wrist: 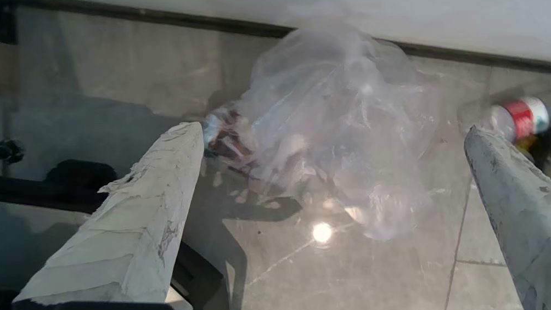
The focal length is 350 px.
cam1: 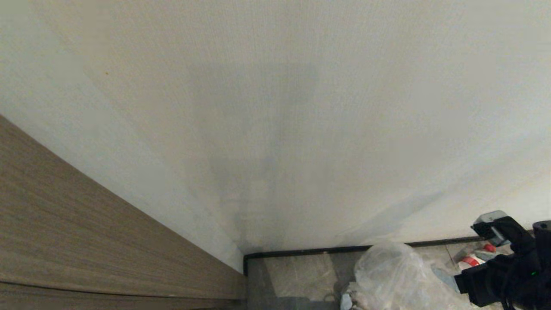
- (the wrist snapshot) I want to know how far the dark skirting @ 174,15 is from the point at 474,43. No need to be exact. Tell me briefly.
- About 475 mm.
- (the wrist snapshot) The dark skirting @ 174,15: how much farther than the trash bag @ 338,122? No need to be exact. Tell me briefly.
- Roughly 144 mm.
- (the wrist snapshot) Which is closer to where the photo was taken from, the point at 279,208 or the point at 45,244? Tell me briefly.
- It looks like the point at 45,244 is nearer.
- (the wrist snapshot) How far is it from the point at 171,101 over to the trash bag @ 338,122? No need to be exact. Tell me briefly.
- About 309 mm.
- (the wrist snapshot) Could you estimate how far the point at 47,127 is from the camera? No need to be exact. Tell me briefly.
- It's roughly 632 mm from the lens.
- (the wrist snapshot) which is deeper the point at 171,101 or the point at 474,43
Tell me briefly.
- I think the point at 171,101.
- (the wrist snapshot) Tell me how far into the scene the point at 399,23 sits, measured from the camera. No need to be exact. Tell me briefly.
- The point at 399,23 sits about 461 mm away.
